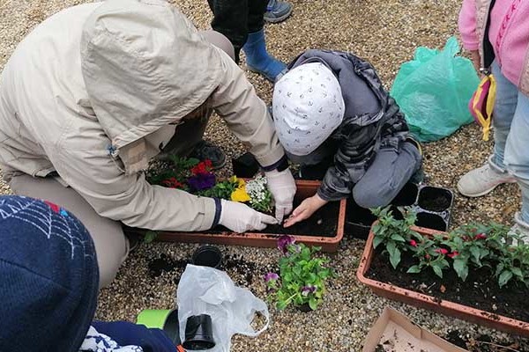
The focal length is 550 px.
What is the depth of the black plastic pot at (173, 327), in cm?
200.6
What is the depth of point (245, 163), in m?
2.453
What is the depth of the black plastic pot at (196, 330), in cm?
196.6
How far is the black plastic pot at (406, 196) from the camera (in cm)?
222.1
